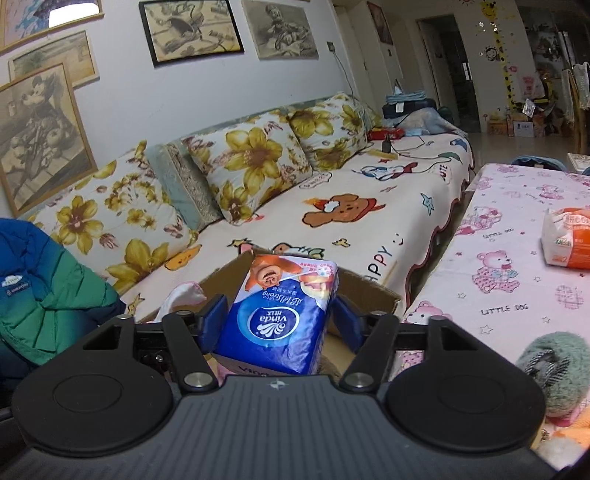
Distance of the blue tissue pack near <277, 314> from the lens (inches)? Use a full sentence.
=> From the viewpoint of this photo, the blue tissue pack near <277, 314> is 4.5 in away.
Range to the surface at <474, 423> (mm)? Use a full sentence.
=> The surface at <474, 423> sits 36 mm from the camera.
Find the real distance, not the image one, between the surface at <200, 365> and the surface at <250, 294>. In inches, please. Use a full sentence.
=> The 3D distance between the surface at <200, 365> and the surface at <250, 294> comes to 2.4 in.
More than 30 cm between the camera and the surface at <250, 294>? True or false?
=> False.
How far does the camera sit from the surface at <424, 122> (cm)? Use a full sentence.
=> Seen from the camera, the surface at <424, 122> lies at a depth of 141.3 cm.
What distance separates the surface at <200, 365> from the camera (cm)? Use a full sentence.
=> The surface at <200, 365> sits 6.4 cm from the camera.
